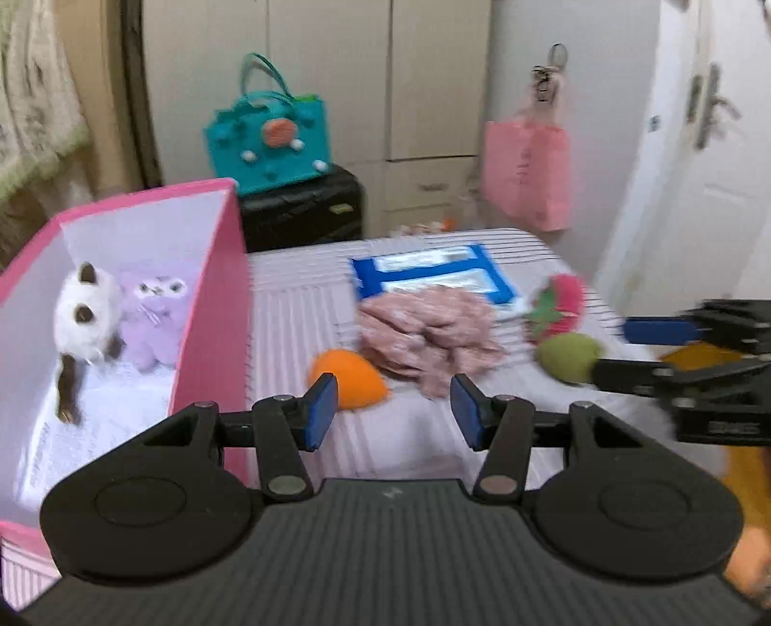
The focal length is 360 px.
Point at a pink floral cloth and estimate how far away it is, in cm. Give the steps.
Pixel: (429, 335)
Endpoints: (424, 289), (438, 396)
Span in the image = sqrt((438 - 424)^2 + (396 - 289)^2) = 108 px
True span ≈ 7.7 cm
Distance from the camera = focal length * true span / span in the image = 360 * 7.7 / 108 = 25.7 cm
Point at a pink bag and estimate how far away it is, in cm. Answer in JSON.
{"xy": [525, 172], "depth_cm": 89.4}
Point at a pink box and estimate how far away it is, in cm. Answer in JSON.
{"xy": [191, 220], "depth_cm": 28.8}
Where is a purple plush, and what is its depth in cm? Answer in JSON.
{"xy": [159, 292], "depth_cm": 26.7}
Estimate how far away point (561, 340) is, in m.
0.261
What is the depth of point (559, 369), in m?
0.259
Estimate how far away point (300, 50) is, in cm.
81.2
